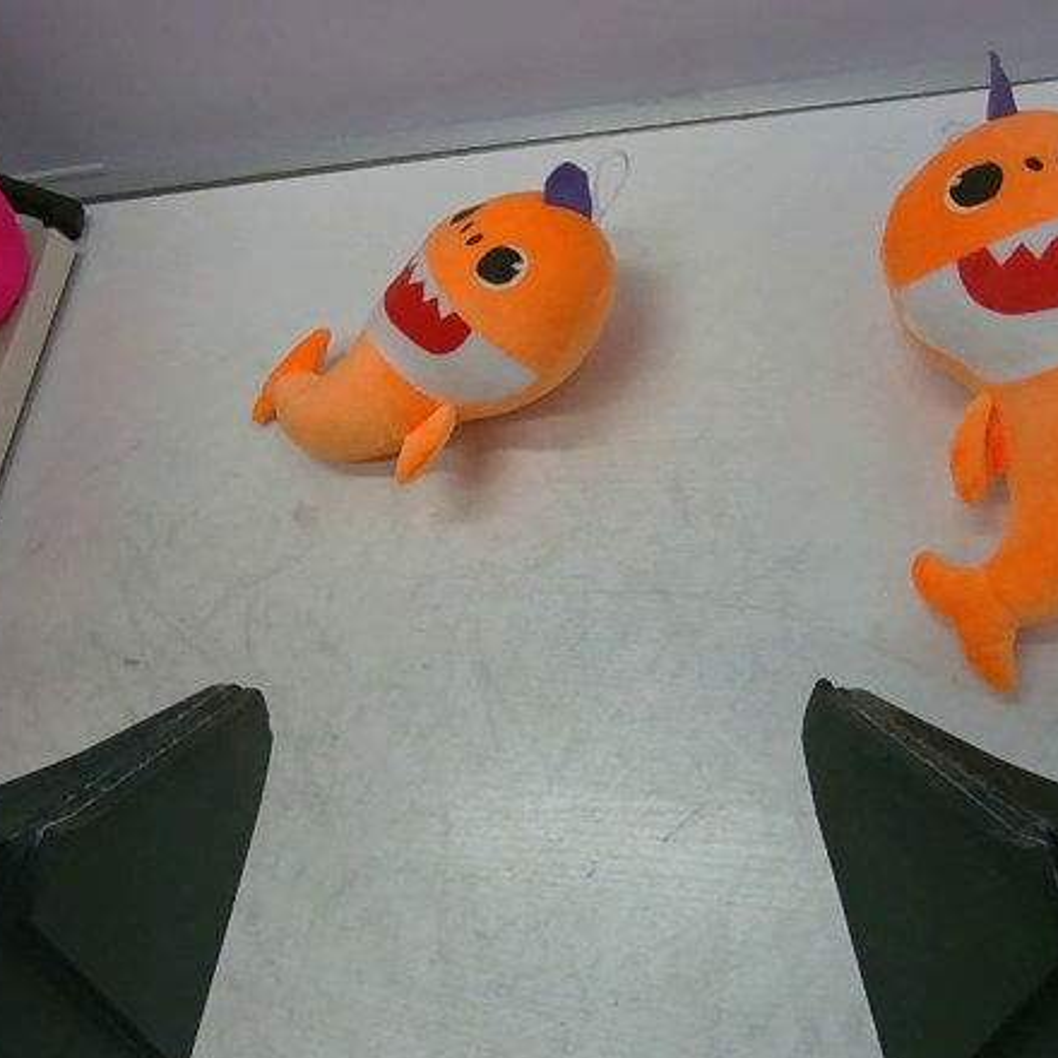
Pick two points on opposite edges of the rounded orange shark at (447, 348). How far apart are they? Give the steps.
Actual size ≈ 19.1 cm
Endpoints: (322, 456), (594, 222)
Size in the image = √((594 − 322)² + (456 − 222)²) = 359 px
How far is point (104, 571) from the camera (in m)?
0.571
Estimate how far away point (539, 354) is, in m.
0.444
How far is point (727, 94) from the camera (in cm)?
57.2
